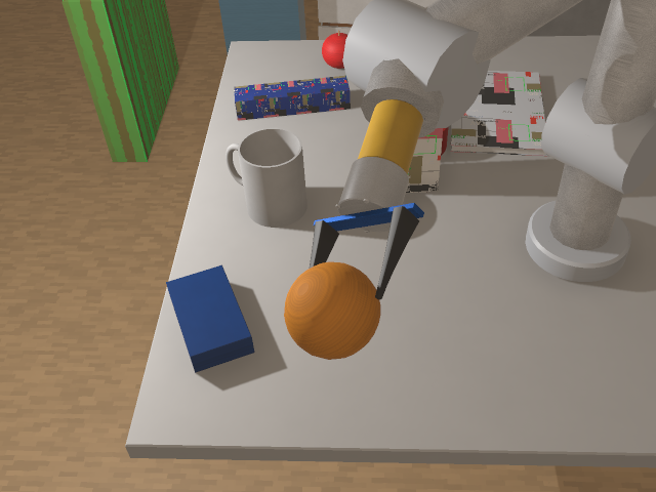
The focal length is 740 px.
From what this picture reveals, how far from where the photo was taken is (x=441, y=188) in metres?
1.124

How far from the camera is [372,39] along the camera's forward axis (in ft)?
2.406

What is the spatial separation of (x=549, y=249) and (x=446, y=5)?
1.281 feet

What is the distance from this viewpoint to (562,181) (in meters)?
0.939

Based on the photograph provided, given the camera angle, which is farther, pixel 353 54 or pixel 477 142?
pixel 477 142

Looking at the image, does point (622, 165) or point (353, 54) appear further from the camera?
point (622, 165)

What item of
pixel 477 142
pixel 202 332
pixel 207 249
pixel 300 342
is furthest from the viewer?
pixel 477 142

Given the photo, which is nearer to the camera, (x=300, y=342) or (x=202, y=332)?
(x=300, y=342)

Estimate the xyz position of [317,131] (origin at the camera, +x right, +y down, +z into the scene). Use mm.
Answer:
(-18, -191, 1237)

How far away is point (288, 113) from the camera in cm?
127.0

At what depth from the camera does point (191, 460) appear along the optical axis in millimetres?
1680

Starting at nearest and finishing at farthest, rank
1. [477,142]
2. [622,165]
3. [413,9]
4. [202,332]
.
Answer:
[413,9] → [622,165] → [202,332] → [477,142]

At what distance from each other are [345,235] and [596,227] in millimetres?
337

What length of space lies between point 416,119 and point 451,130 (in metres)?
0.511

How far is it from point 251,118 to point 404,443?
0.661m

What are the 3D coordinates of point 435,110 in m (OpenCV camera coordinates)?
(0.103, -0.130, 0.709)

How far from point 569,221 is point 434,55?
36.5 centimetres

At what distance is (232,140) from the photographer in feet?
4.033

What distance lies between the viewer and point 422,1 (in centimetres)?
260.6

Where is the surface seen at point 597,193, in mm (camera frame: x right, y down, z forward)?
(328, -64, 902)

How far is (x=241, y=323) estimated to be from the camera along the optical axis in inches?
35.88

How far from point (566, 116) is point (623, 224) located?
0.721 ft

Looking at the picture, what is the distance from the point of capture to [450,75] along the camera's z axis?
71.6 centimetres
